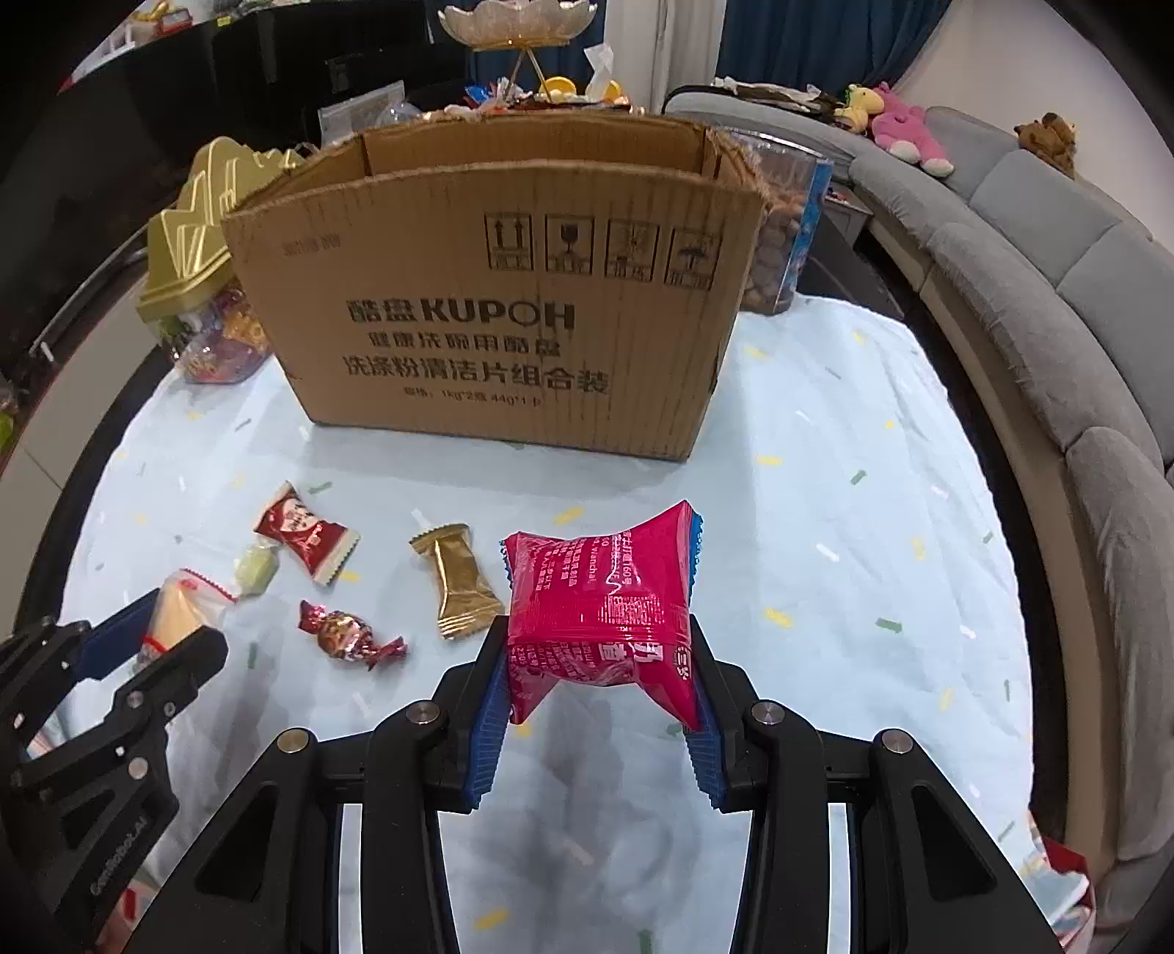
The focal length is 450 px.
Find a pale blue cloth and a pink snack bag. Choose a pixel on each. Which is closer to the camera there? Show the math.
Pale blue cloth: pixel (858, 574), depth ≈ 20.8 cm
Pink snack bag: pixel (596, 607), depth ≈ 9.2 cm
Comparison: 9.2 < 20.8
Answer: pink snack bag
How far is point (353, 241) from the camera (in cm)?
13.7
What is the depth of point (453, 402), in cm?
21.8
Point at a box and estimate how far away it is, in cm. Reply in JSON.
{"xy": [540, 279], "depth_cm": 15.3}
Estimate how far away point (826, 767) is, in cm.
6.3
